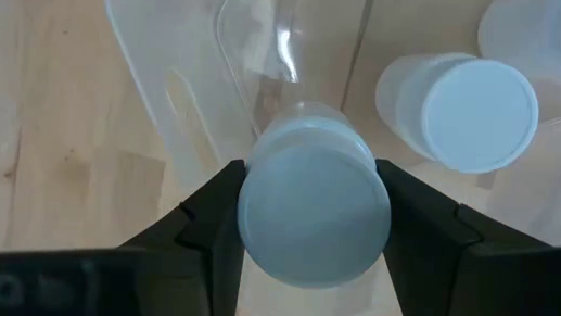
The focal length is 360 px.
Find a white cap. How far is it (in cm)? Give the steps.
Pixel: (479, 114)
Opposite edges: (421, 116), (537, 116)
Size in the image = 537 - 421 = 116 px
Actual size: about 3.5 cm
Distance = focal length * actual size / size in the image = 360 * 3.5 / 116 = 10.9 cm
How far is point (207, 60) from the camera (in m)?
0.189
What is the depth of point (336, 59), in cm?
18.3
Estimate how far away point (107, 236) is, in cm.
21.2
